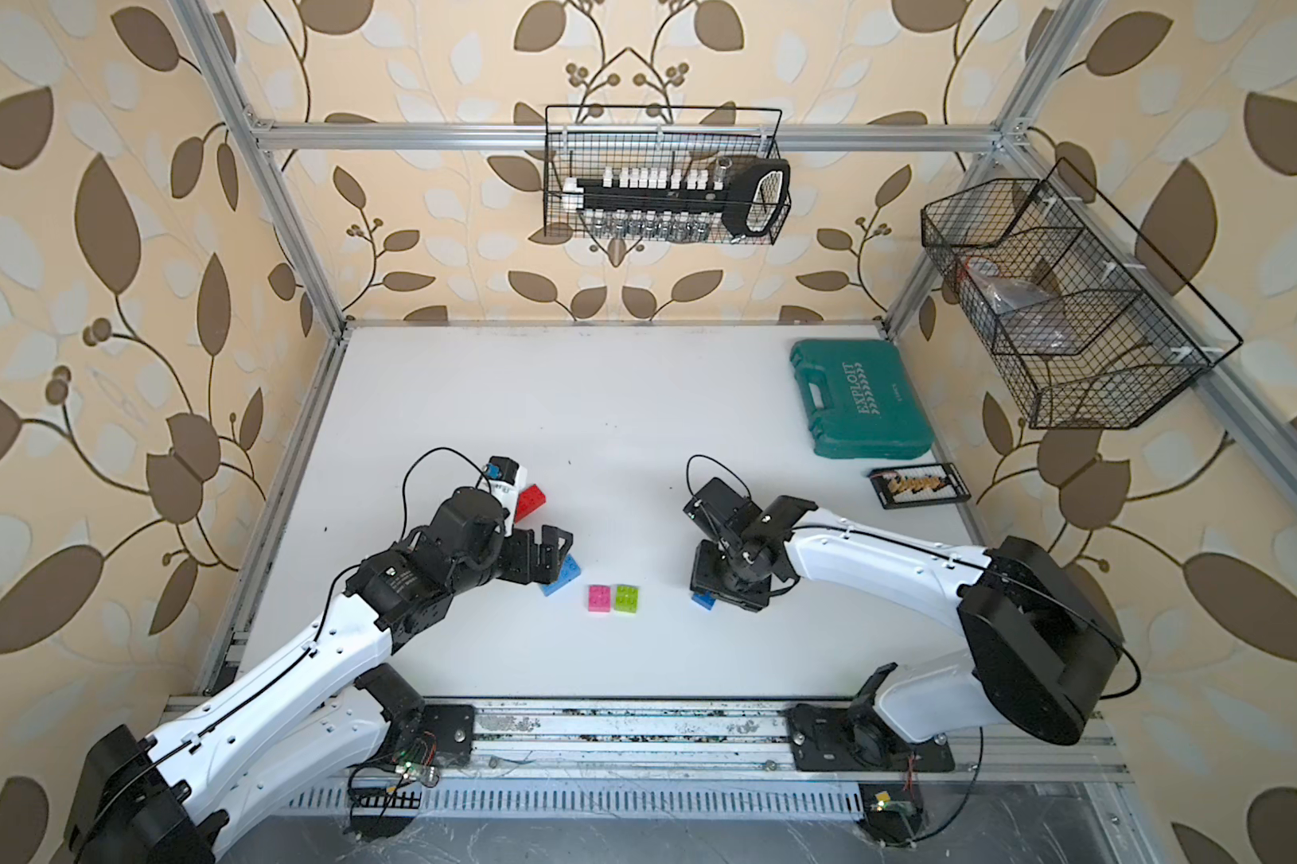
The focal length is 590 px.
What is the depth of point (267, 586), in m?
0.904
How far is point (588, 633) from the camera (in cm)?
85.6
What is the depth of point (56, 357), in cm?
61.6
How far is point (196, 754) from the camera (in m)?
0.426
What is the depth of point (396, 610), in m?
0.540
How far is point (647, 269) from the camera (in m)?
1.154
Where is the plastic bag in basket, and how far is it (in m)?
(1030, 317), 0.713 m
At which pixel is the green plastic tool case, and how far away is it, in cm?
(860, 396), 104.4 cm
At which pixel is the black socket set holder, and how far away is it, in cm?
(745, 196), 84.4 cm
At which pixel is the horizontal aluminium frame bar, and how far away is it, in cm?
(254, 138), 93.4 cm
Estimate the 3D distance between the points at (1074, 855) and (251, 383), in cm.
130.0
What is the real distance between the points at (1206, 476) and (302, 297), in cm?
137.2
